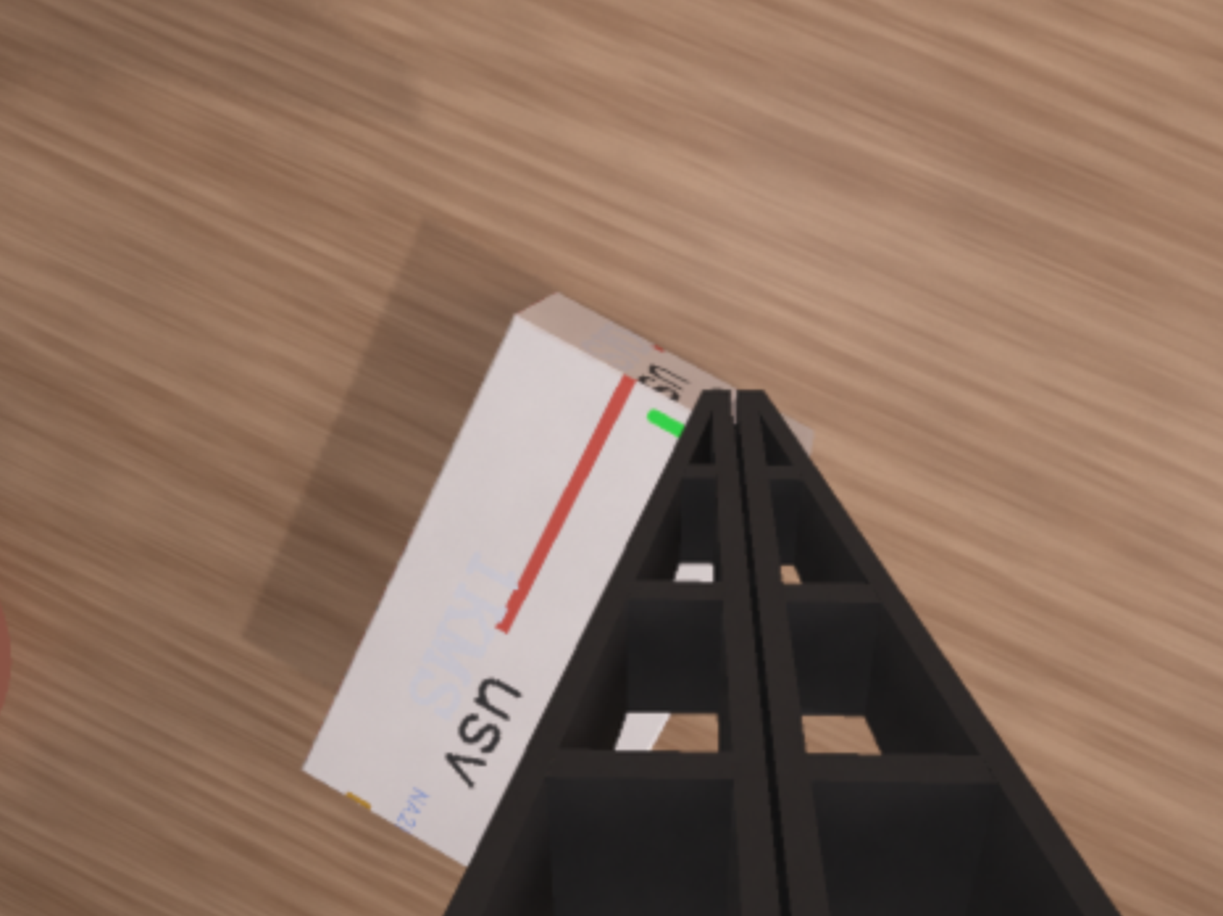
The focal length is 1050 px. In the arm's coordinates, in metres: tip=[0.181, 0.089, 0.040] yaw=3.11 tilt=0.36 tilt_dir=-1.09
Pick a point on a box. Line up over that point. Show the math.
Box: at (508, 572)
Where the gripper would land: (779, 318)
Gap right in the picture ≈ -0.057 m
Gap up in the picture ≈ -0.057 m
Picture right, in the arm's axes = (cos(yaw), sin(yaw)) = (cos(3.11), sin(3.11)) = (-1.000, 0.032)
Picture up, in the arm's axes = (-sin(yaw), cos(yaw)) = (-0.032, -1.000)
Move = gap right × picture right + gap up × picture up = -0.057 × (-1.000, 0.032) + (-0.057) × (-0.032, -1.000) = (0.059, 0.055) m
Goal = tip + move = (0.181, 0.089) + (0.059, 0.055) = (0.240, 0.144) m
Distance to move = √(0.059² + 0.055²) = 0.081 m
Lined up already (within 0.02 m)? 0.081 ≥ 0.02, so no
